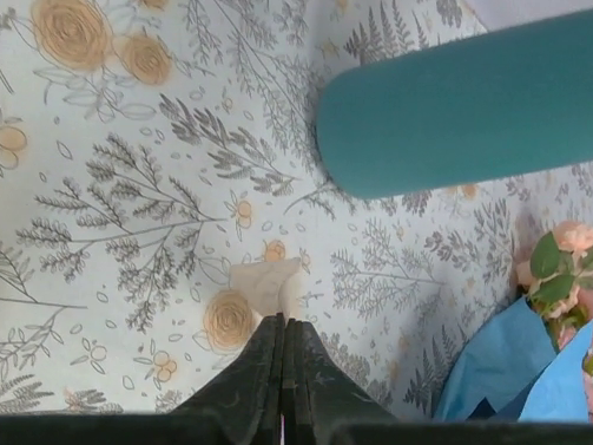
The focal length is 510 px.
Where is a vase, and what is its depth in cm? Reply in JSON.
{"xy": [539, 96], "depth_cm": 26.0}
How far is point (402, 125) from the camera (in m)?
0.314
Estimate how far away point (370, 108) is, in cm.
32.9
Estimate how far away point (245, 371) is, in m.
0.099
